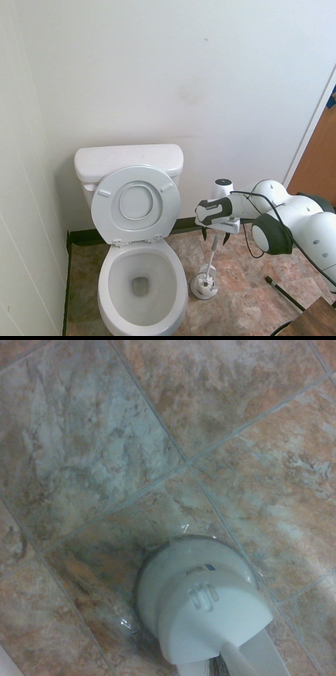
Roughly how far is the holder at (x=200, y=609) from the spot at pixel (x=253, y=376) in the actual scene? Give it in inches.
11.6 inches
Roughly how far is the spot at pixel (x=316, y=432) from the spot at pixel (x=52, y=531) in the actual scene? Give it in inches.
12.8 inches
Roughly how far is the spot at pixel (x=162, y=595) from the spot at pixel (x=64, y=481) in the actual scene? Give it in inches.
7.1 inches
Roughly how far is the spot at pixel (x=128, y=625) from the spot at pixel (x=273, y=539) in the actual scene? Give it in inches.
7.7 inches
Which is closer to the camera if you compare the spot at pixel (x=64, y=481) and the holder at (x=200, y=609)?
The holder at (x=200, y=609)
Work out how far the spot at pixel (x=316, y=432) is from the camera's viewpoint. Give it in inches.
19.4 inches
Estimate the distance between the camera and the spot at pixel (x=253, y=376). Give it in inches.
19.2 inches
